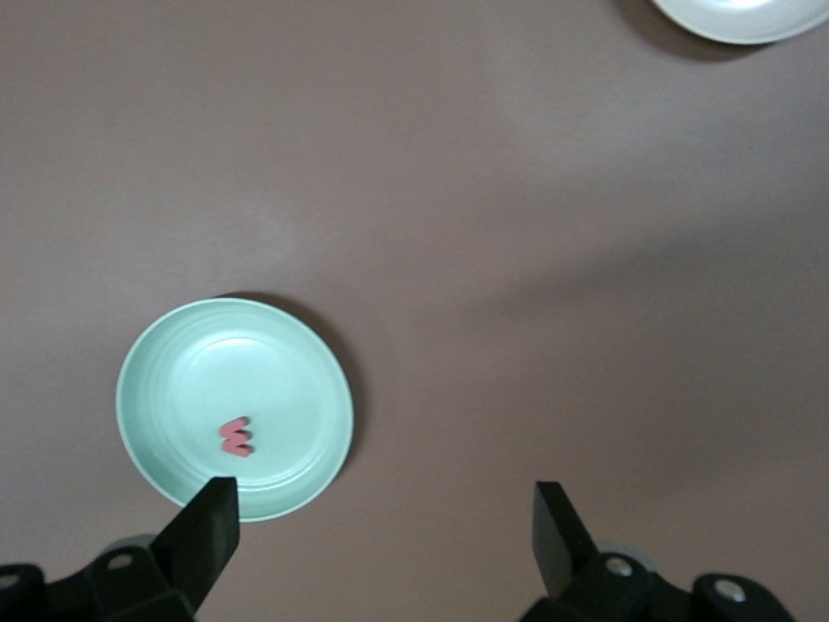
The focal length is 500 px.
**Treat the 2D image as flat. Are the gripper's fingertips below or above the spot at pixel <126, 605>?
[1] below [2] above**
2

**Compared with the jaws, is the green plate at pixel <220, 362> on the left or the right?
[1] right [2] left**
2

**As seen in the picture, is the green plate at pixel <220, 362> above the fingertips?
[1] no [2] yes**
2

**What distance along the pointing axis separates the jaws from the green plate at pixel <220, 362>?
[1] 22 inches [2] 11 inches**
2

